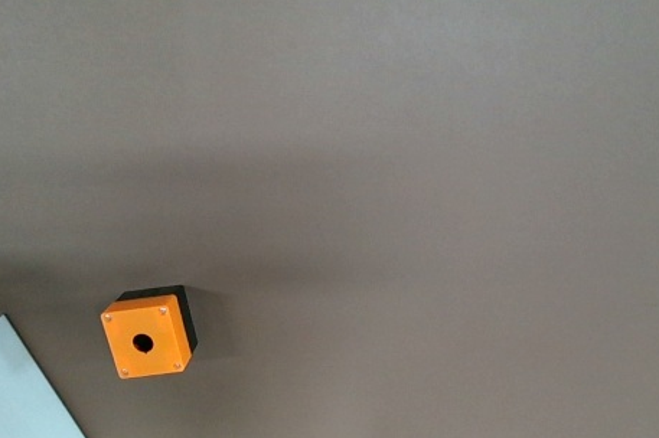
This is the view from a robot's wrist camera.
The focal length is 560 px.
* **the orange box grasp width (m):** 0.089
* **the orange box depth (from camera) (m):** 0.582
